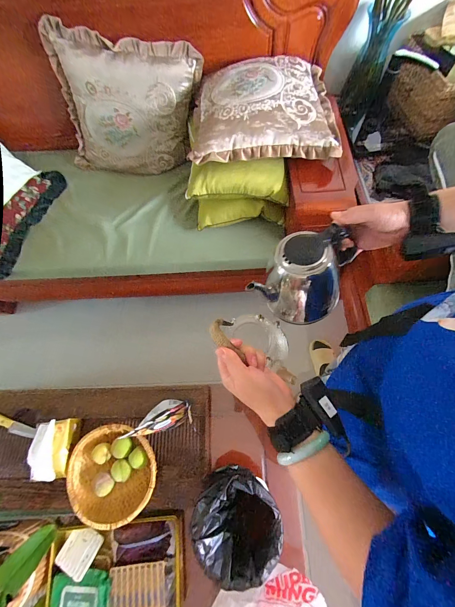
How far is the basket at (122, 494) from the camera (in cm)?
67.5
